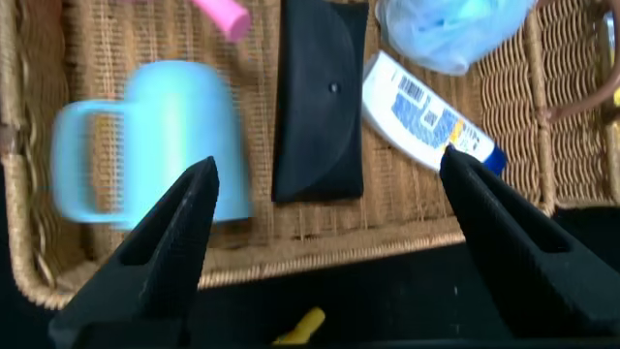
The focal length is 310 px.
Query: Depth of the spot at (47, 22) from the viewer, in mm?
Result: 208
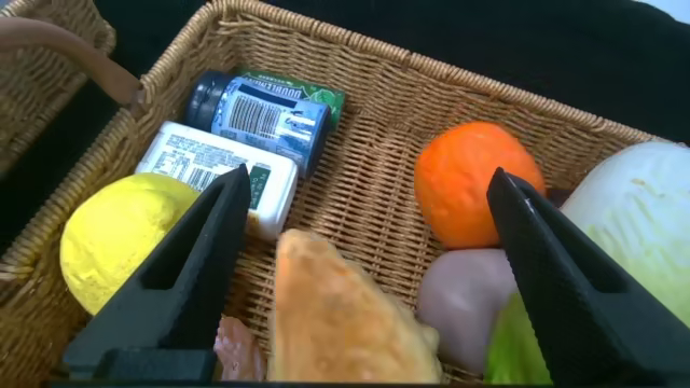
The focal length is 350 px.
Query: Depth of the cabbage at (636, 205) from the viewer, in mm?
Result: 129
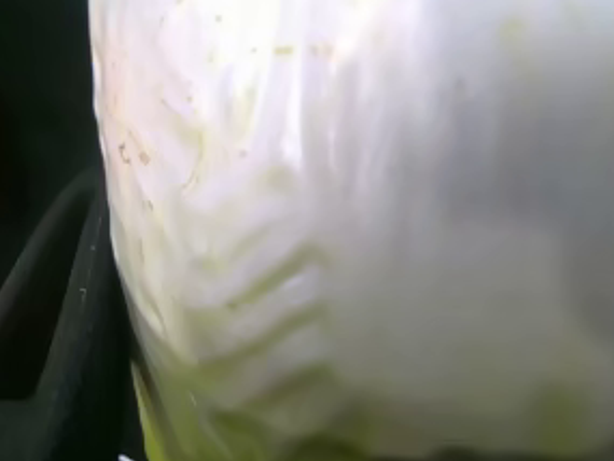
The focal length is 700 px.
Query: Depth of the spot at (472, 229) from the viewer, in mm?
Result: 65
